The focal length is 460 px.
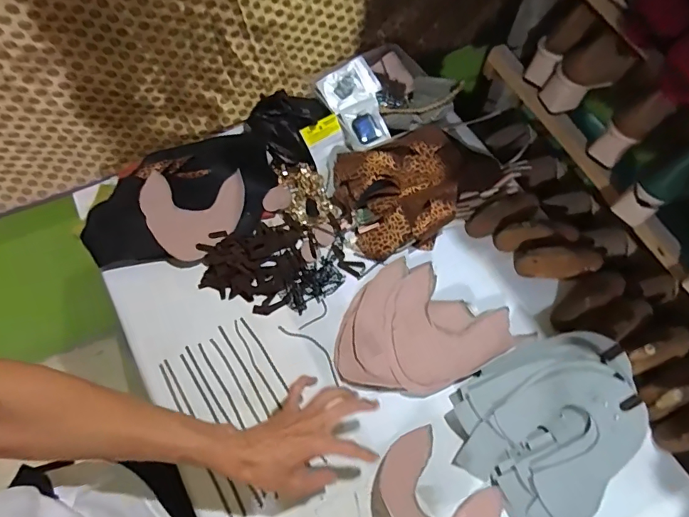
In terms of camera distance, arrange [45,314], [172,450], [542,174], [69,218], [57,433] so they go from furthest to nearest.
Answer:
[45,314]
[69,218]
[542,174]
[172,450]
[57,433]

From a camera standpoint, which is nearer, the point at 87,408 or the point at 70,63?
the point at 87,408

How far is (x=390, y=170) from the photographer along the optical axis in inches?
29.08

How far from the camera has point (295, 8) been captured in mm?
812

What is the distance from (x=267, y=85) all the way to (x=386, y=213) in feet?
1.36

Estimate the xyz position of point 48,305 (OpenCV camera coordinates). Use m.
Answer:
(-0.738, 0.118, 1.143)

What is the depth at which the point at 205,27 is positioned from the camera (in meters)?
0.77

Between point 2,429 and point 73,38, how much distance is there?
1.972ft

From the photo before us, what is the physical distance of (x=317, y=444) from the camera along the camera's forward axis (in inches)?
19.99

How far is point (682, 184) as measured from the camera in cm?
57.0

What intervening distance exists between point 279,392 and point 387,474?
0.608 ft

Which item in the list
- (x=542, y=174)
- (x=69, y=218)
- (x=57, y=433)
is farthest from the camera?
(x=69, y=218)

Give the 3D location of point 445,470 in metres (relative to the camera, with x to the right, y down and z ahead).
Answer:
(0.135, 0.281, 0.607)

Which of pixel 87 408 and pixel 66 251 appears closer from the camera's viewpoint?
pixel 87 408

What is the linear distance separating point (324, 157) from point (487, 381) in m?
0.44

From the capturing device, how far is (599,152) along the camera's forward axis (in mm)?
684

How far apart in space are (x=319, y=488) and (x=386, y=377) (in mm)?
168

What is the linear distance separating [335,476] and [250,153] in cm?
53.0

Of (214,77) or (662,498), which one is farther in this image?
(214,77)

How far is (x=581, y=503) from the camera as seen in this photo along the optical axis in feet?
1.83

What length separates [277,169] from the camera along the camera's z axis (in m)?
0.79

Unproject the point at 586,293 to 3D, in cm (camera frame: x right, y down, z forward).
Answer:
(36.4, 5.3, 69.0)

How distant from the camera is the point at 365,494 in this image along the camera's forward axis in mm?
592
